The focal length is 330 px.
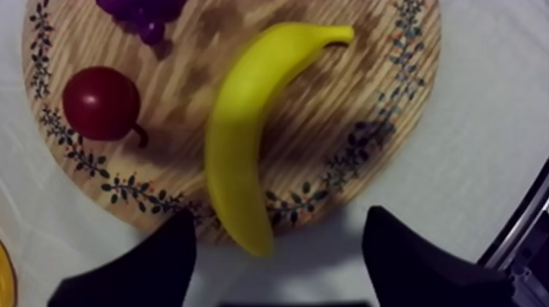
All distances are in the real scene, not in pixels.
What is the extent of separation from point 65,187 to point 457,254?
0.34 meters

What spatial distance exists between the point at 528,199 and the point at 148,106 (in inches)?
12.93

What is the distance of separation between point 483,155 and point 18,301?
488 millimetres

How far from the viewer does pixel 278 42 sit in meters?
0.19

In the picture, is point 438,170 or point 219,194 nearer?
point 219,194

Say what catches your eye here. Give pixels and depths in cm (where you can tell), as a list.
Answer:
- small red fruit [100,102]: 18.3 cm
- yellow banana [235,141]: 18.4 cm
- grapes [142,8]
- round wooden board [365,98]: 21.6 cm

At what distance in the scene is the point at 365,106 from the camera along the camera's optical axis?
0.22m

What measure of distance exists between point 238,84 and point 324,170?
3.22 inches

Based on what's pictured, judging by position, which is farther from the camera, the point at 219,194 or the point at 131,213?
the point at 131,213

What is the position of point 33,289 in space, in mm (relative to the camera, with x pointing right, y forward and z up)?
(-255, 258, -143)

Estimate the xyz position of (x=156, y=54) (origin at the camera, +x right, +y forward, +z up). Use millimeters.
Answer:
(-86, 222, 73)

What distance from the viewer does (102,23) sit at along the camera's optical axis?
0.709ft

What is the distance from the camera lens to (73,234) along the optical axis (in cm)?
24.5

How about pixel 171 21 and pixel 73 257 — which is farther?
pixel 73 257

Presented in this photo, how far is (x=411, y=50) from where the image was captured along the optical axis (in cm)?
20.8

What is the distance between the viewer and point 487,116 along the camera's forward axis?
218 mm

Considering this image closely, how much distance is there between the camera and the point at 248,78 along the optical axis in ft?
0.61

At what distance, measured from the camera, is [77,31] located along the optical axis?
0.21 m
